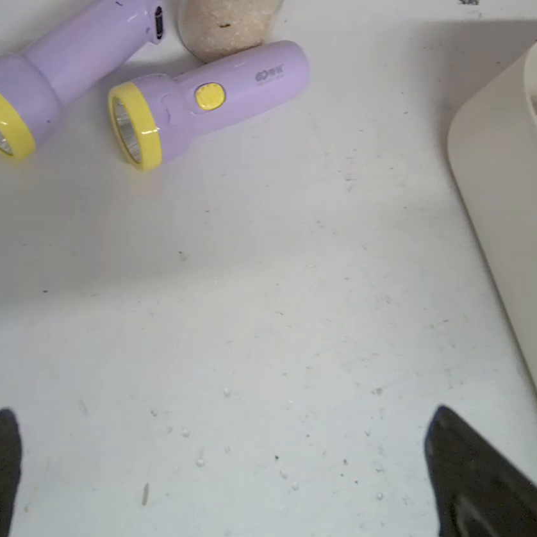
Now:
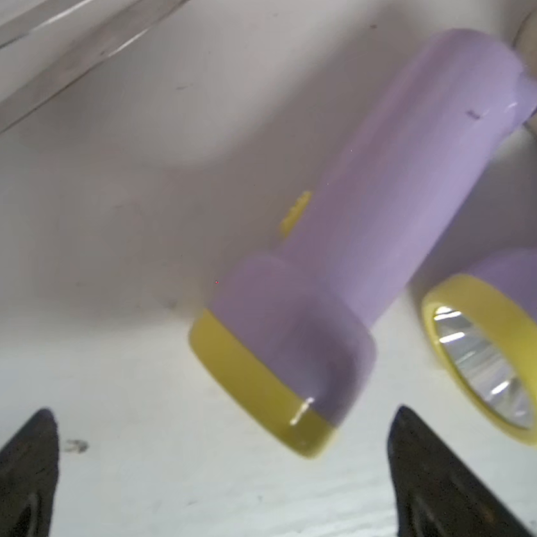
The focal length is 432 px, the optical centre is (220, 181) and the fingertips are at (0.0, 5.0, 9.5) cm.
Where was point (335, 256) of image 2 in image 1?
[44, 59]
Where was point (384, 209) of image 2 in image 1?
[72, 40]
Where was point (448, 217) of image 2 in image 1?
[111, 55]
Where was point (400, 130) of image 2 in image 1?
[85, 10]
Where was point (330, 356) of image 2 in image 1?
[37, 103]
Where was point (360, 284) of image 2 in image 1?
[58, 75]
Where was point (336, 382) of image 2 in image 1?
[39, 117]
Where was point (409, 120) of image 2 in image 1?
[90, 6]
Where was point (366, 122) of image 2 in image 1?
[75, 13]
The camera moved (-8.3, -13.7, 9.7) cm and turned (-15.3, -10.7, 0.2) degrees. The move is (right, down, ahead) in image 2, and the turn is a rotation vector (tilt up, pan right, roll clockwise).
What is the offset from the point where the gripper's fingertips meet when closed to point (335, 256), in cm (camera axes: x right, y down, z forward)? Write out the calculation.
Same point in image 1: (44, 59)
Lens distortion: small
Corrected for the turn = (44, 59) rotated by (15.3, 10.7, -0.2) degrees = (117, -67)
Shift in y = -67 − 256 = -323 px
Pixels from centre = -67 − 181 = -248 px
Depth = (focal length × move down − pixels from centre × move ahead) ÷ shift = (432 × (-13.7) − (-248) × 9.7) ÷ (-323) = (-5918.4 − (-2405.6)) ÷ (-323) = -3512.8 ÷ (-323) = 10.9 cm
Right of the camera = (x − centre x) × depth ÷ focal length = (335 − 220) × 10.9 ÷ 432 = 2.9 cm
Down from the camera = (y − centre y) × depth ÷ focal length = (256 − 181) × 10.9 ÷ 432 = 1.9 cm
From the fingertips = (right, down, depth) − fingertips = (2.9, 1.9, 10.9) − (0.0, 5.0, 9.5) = (2.9, -3.1, 1.4) cm
Is that point where the fingertips would close? no
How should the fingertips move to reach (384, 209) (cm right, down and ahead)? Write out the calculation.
Same point in image 1: (72, 40)
Lens distortion: small
Corrected for the turn = (72, 40) rotated by (15.3, 10.7, -0.2) degrees = (144, -92)
Shift in y = -92 − 209 = -301 px
Pixels from centre = -92 − 181 = -273 px
Depth = (focal length × move down − pixels from centre × move ahead) ÷ shift = (432 × (-13.7) − (-273) × 9.7) ÷ (-301) = (-5918.4 − (-2648.1)) ÷ (-301) = -3270.3 ÷ (-301) = 10.9 cm
Right of the camera = (x − centre x) × depth ÷ focal length = (384 − 220) × 10.9 ÷ 432 = 4.1 cm
Down from the camera = (y − centre y) × depth ÷ focal length = (209 − 181) × 10.9 ÷ 432 = 0.7 cm
From the fingertips = (right, down, depth) − fingertips = (4.1, 0.7, 10.9) − (0.0, 5.0, 9.5) = (4.1, -4.3, 1.4) cm
Is that point where the fingertips would close? no
